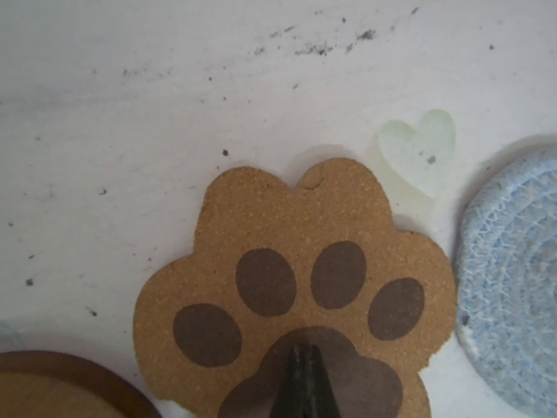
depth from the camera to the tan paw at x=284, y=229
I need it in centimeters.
Approx. 9.6 cm
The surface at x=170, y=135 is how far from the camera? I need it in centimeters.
Approx. 10.2 cm
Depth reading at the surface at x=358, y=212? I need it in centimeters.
Approx. 9.7 cm
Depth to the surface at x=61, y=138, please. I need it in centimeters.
Approx. 10.2 cm
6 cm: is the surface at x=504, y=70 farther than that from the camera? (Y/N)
Y
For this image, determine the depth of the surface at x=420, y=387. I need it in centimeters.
Approx. 9.7 cm
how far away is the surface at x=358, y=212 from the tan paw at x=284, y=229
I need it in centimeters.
Approx. 2.8 cm
